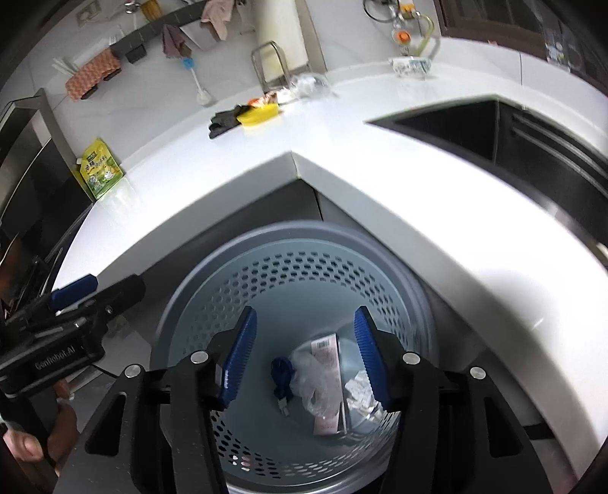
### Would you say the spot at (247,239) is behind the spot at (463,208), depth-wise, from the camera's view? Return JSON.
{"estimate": true}

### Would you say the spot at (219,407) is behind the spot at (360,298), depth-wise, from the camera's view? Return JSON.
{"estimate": false}

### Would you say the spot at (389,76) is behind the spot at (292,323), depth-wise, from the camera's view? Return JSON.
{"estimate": true}

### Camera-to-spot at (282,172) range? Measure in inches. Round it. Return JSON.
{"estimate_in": 9}

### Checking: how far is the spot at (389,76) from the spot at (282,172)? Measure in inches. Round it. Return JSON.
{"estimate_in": 22}

